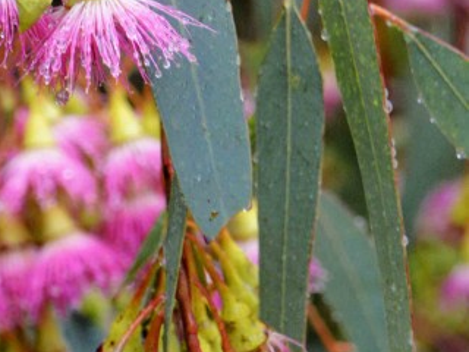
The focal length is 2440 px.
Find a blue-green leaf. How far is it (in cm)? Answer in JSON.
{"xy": [371, 159], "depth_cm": 43.5}
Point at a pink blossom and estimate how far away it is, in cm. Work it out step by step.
Location: (106, 40)
Opposite edges: (25, 52), (200, 24)
Span in the image = sqrt((200 - 25)^2 + (52 - 24)^2) = 177 px
Physical span: about 2.9 cm
Depth = focal length * physical span / span in the image = 2440 * 2.9 / 177 = 40.0 cm
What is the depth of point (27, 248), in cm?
52.9
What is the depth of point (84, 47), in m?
0.398
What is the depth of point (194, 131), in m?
0.400
